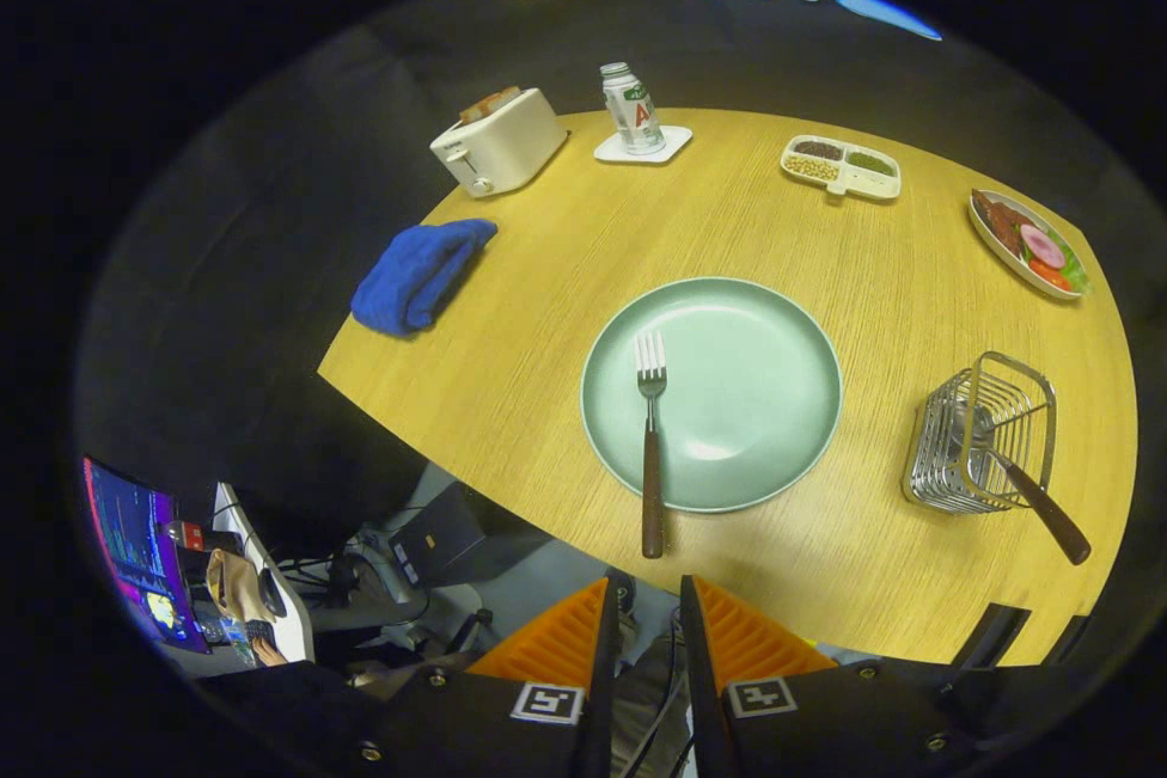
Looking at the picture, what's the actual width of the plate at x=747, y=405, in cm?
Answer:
About 20.5 cm
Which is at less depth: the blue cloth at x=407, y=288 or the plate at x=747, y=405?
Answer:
The plate
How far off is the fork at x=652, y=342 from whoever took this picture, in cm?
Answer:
About 33.1 cm
